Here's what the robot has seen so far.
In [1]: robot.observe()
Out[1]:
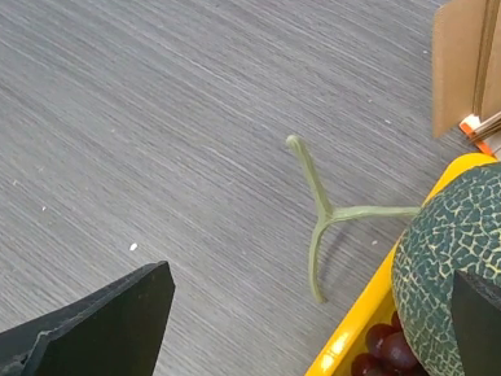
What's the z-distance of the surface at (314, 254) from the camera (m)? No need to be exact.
0.31 meters
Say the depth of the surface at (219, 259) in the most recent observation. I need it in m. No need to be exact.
0.36 meters
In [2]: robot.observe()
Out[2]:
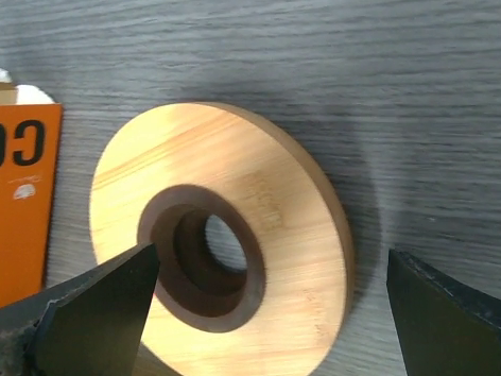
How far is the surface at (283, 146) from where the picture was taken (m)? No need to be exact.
0.14 meters
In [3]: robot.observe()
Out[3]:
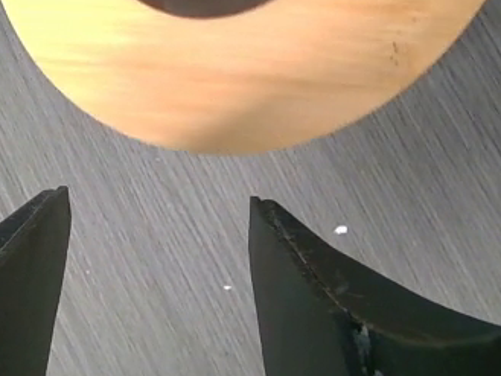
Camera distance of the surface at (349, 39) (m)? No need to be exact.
0.12 meters
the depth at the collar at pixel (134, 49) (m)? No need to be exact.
0.13 meters
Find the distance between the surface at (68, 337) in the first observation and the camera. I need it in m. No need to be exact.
0.10 meters
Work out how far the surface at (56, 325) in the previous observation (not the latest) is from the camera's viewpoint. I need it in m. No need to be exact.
0.09 meters
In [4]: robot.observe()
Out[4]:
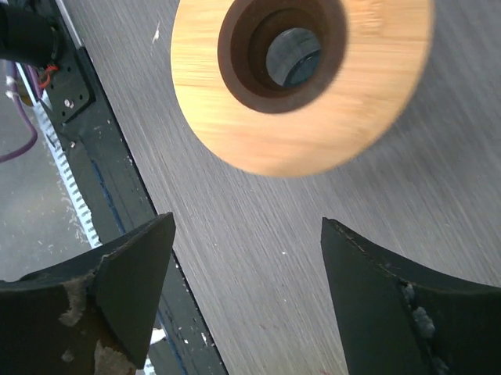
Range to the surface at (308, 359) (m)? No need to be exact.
0.30 meters
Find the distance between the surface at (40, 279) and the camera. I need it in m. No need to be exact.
0.07 meters
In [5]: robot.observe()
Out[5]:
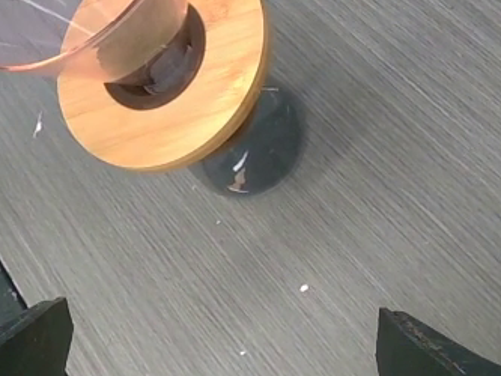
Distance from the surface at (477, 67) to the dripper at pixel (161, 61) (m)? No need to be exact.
0.21 meters
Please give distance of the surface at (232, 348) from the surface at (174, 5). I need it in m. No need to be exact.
0.23 meters
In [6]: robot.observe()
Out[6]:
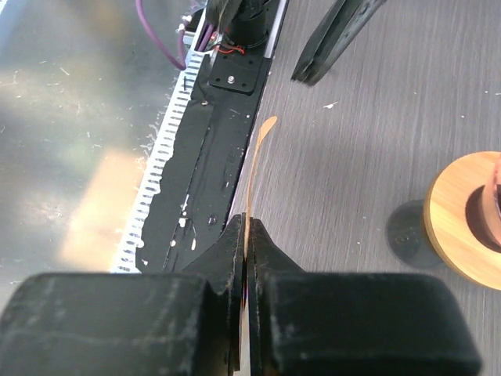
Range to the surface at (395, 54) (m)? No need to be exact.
0.46 meters
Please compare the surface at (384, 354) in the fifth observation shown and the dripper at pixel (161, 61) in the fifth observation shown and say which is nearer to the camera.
the surface at (384, 354) in the fifth observation shown
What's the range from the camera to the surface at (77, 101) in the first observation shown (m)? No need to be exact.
0.43 meters
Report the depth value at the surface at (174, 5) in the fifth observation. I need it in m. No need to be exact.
0.26 meters
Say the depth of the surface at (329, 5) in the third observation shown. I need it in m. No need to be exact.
0.12 meters
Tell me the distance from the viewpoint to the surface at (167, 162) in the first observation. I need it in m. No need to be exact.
0.39 meters
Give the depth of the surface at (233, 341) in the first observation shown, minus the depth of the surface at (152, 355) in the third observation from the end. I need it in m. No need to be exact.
-0.05 meters
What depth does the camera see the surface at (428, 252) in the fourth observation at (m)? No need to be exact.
0.25 meters
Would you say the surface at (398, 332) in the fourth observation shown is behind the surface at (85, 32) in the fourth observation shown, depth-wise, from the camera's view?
no
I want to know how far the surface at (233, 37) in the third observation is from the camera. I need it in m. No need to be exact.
0.12 meters
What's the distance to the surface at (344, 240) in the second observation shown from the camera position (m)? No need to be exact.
0.14 meters
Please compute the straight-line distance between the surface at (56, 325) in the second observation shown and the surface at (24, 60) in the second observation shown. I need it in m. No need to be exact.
0.19 meters
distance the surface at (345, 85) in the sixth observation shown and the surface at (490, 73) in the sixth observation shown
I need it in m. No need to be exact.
0.21 meters
